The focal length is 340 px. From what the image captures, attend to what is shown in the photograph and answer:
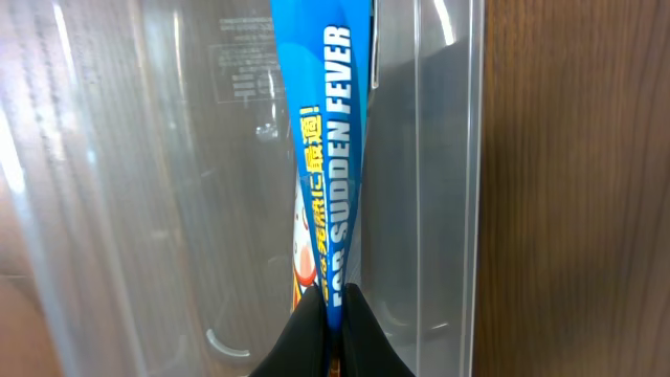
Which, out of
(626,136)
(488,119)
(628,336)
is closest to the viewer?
(488,119)

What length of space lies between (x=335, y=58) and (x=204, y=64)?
0.418ft

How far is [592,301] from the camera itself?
0.882 feet

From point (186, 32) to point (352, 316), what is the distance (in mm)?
167

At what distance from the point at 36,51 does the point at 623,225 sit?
390 millimetres

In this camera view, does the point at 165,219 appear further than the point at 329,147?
Yes

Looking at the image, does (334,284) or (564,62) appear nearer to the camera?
(334,284)

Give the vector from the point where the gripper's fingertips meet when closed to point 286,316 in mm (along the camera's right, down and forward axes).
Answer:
(-29, 49, 125)

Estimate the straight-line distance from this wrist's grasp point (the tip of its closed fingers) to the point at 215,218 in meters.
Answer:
0.124

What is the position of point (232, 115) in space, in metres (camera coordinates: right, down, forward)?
(-0.054, -0.039, 0.187)

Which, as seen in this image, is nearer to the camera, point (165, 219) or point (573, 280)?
point (165, 219)

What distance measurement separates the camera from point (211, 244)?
20.0 centimetres

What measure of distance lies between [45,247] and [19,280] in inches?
0.93

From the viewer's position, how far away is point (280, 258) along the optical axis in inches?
8.28

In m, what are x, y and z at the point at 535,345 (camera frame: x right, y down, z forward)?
(0.162, 0.126, 0.268)

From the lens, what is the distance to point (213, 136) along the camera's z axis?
0.614 feet

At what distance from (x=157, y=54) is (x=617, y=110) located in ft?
0.965

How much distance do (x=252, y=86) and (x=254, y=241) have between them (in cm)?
9.0

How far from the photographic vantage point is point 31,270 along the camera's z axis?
185mm

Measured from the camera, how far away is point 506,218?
23.6cm

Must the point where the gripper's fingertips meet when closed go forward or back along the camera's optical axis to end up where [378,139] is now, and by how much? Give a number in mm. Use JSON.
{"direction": "forward", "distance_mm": 111}

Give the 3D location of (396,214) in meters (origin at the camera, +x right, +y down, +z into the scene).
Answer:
(0.041, 0.017, 0.219)

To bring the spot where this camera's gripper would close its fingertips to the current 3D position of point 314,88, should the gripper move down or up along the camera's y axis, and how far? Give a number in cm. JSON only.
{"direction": "up", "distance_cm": 5.7}

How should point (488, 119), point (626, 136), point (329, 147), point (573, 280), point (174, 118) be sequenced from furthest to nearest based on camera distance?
point (573, 280) > point (626, 136) > point (488, 119) > point (174, 118) > point (329, 147)

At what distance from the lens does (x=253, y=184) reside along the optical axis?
197 millimetres

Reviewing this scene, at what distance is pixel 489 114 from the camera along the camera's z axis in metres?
0.216

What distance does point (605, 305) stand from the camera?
0.273 meters
